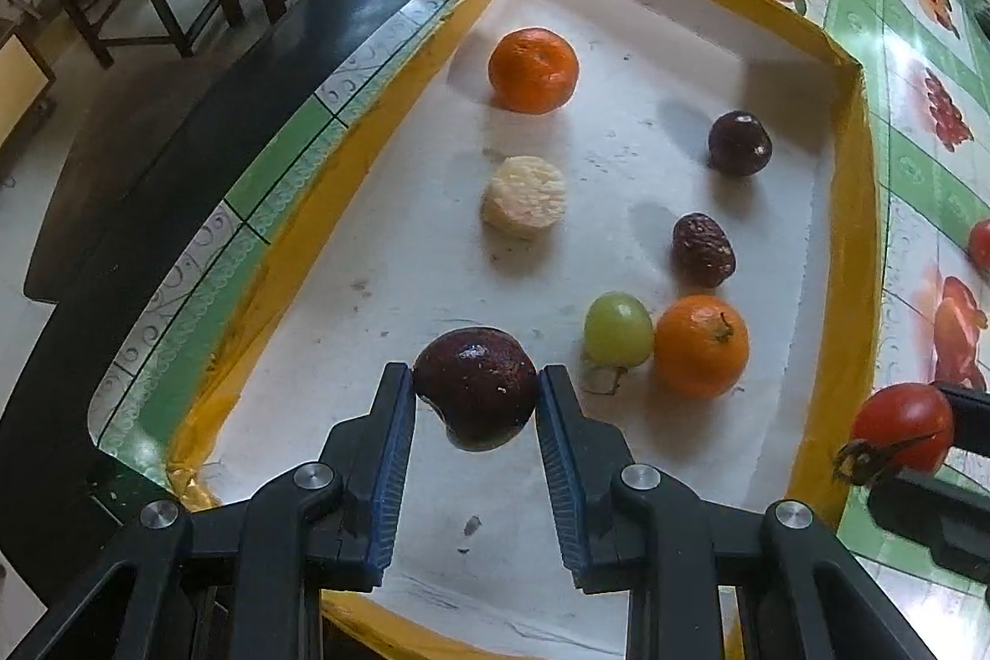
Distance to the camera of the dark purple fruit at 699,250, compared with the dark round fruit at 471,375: farther.
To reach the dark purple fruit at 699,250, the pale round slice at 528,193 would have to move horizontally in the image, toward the right.
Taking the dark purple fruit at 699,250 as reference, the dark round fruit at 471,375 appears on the left side in the photo.
